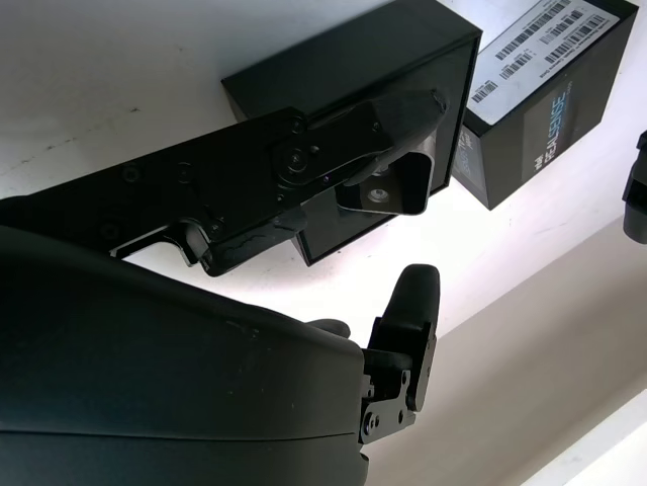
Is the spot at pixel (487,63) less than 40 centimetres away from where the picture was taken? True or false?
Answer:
true
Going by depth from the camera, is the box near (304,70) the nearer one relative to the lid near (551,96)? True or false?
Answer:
true
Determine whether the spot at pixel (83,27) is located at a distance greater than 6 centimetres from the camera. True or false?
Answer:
true
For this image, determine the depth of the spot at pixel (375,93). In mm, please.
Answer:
130 millimetres
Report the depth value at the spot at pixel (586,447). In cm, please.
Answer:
68.1 centimetres
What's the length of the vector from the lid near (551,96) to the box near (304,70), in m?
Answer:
0.135 metres
